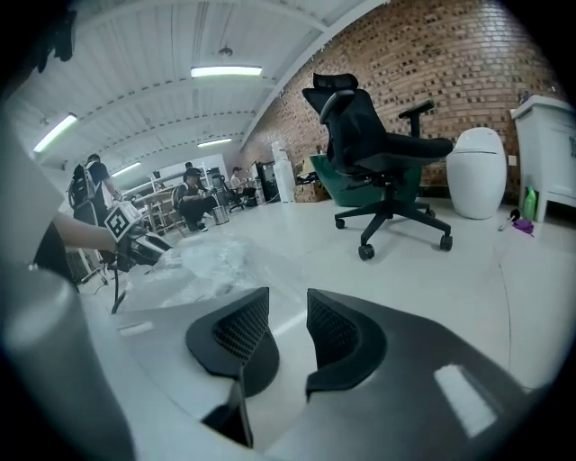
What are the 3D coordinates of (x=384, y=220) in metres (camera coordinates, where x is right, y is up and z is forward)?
(0.474, 0.030, 0.578)

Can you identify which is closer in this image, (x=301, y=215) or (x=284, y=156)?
(x=301, y=215)

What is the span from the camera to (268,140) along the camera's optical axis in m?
3.260

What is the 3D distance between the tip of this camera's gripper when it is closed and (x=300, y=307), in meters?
0.341

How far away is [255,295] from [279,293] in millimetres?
420

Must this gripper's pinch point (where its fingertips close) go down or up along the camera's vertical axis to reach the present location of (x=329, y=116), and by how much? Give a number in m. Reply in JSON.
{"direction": "up", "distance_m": 0.501}

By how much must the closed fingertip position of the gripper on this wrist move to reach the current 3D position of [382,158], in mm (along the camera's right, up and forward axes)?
(322, 280, 263)

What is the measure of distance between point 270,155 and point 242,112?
168.7 cm

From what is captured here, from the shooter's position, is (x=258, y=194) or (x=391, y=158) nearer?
(x=391, y=158)

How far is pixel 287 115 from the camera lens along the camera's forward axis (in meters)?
2.347

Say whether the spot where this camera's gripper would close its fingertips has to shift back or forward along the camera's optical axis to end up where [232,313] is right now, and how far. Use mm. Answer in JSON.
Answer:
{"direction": "back", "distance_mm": 43}

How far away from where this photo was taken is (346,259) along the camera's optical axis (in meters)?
0.550

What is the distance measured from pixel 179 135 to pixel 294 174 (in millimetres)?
3922

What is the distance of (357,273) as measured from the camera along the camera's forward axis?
454 mm

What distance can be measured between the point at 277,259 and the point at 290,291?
0.812 feet

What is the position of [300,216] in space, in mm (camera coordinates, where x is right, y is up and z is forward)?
(140, 107, 1459)

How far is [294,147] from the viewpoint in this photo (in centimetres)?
255.4

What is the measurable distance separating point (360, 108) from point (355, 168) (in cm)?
57.7

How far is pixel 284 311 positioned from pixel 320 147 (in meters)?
2.300

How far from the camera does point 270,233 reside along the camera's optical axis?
3.743 ft

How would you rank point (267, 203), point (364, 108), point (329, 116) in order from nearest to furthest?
1. point (329, 116)
2. point (364, 108)
3. point (267, 203)

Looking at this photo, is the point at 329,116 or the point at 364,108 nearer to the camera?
the point at 329,116

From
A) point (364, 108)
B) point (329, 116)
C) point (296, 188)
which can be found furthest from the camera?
point (296, 188)

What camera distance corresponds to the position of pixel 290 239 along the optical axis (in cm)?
90.9

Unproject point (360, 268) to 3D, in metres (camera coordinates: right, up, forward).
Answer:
(0.280, -0.162, 0.470)

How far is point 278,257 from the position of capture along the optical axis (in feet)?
2.324

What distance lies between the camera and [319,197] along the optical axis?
204.8 centimetres
